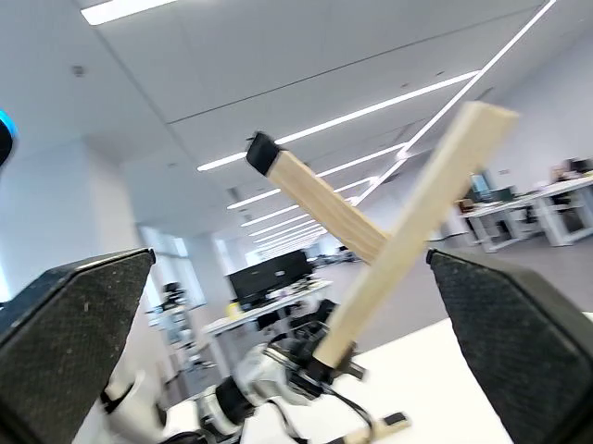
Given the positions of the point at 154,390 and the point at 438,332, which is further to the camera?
the point at 438,332

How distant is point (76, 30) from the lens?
1.656 metres

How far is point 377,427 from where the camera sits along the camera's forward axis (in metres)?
0.408

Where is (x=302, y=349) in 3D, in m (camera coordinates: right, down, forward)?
(0.013, 0.139, 0.360)

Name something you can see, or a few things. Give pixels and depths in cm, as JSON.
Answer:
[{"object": "short loose crossbar", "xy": [383, 425], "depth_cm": 41.0}, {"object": "raised leg", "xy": [408, 232], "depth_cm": 26.2}]

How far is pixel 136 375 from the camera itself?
380 mm

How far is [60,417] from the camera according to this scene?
6.5 cm

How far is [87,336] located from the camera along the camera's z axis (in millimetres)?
70

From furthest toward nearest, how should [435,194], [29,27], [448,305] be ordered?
1. [29,27]
2. [435,194]
3. [448,305]

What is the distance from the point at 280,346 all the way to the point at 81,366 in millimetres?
346

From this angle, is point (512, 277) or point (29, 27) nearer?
point (512, 277)

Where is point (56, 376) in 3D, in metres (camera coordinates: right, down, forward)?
(-0.053, 0.031, 0.063)

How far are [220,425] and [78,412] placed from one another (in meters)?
0.385

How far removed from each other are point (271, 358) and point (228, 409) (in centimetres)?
9.8

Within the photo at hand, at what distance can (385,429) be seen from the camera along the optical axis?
0.401m

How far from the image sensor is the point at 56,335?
0.204ft

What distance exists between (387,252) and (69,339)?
0.832ft

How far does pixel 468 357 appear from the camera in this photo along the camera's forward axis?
0.084 meters
